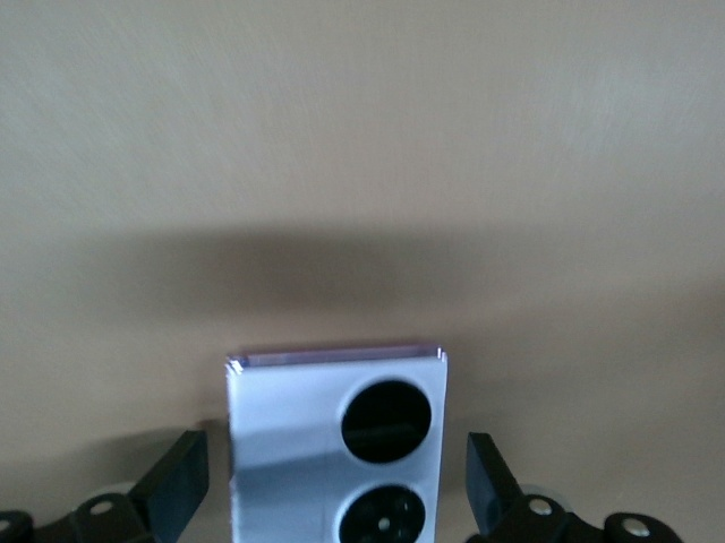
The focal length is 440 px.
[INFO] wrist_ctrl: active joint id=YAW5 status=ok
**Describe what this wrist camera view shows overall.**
A pale, shiny device with two round black circles, which looks like the back of a phone, sits at the bottom of the view between two black gripper fingers. Behind it is a plain beige-grey surface with soft, dark shadows across it.

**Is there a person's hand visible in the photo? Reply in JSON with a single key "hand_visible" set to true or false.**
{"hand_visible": false}

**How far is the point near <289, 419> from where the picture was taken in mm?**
146

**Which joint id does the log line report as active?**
YAW5

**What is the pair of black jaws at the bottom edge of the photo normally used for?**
They are used to grasp and hold objects.

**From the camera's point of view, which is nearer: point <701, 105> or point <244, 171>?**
point <244, 171>

